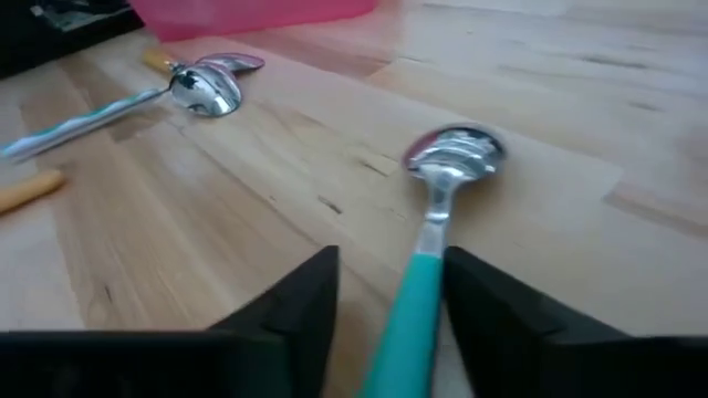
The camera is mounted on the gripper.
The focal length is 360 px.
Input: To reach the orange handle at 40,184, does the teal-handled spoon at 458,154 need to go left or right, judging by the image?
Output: Left
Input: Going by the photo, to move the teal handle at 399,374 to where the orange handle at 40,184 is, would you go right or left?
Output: Left
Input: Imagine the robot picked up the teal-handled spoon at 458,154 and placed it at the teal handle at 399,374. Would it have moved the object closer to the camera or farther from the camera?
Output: Closer
